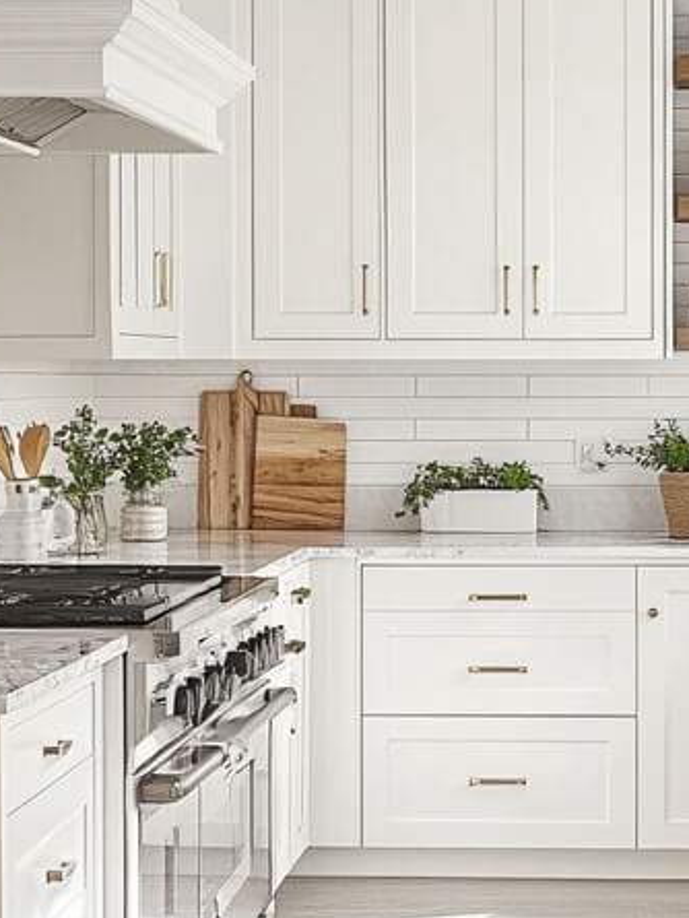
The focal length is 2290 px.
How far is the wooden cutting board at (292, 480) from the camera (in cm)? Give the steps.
Opposite edges: (298, 415), (298, 531)
Physical span: about 32.3 cm
Apparent span = 531 - 415 = 116 px
Distance from the camera = focal length * physical span / apparent span = 2290 * 32.3 / 116 = 637.6 cm
